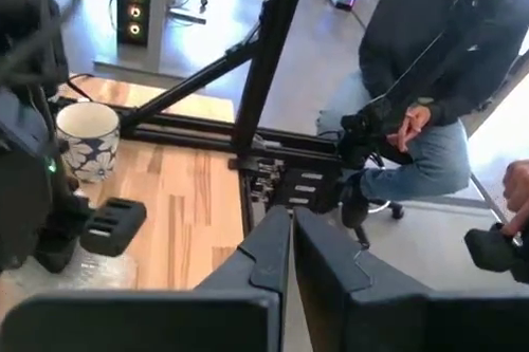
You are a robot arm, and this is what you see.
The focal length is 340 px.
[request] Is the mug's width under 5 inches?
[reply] Yes
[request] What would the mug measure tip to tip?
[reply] 4.7 inches
